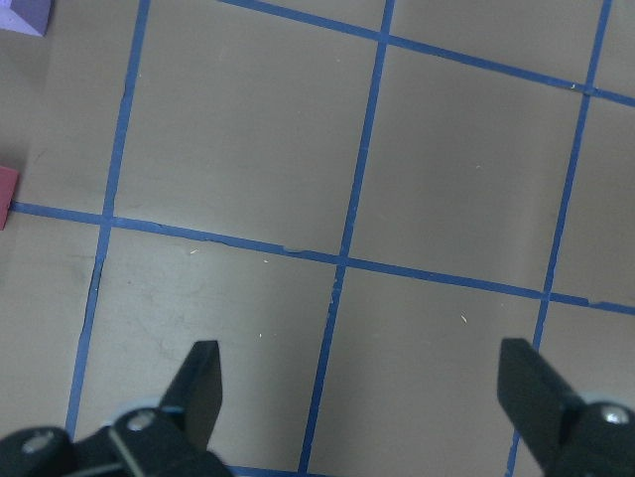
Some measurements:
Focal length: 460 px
[request] What's the z-distance of the spot at pixel 468,379 from the camera (centimeters)? Answer in a sentence.
[reply] The spot at pixel 468,379 is at a depth of 51.5cm.
[request] So how far away from us is the spot at pixel 456,257 in this picture (centimeters)? Answer in a sentence.
[reply] The distance between the lens and the spot at pixel 456,257 is 50.6cm.
[request] distance the spot at pixel 373,95 and the spot at pixel 471,185
I need it in centimeters. Answer in a sentence.
[reply] The direct distance between the spot at pixel 373,95 and the spot at pixel 471,185 works out to 14.3cm.
[request] Between the spot at pixel 456,257 and the spot at pixel 333,16, how far is it (centimeters)? Answer in a sentence.
[reply] The spot at pixel 456,257 lies at a distance from the spot at pixel 333,16 of about 28.4cm.
[request] How far away from the viewer does the spot at pixel 471,185 sit (centimeters)? Answer in a sentence.
[reply] The picture puts the spot at pixel 471,185 at a depth of 50.4cm.
[request] How far is the spot at pixel 333,16 from me, looking through this camera (centimeters)? Answer in a sentence.
[reply] Along the camera's viewing axis, the spot at pixel 333,16 is 47.4cm out.
[request] Depth estimate for the spot at pixel 263,267, please. I need it in centimeters. Answer in a sentence.
[reply] In camera coordinates, the spot at pixel 263,267 has a depth of 47.6cm.
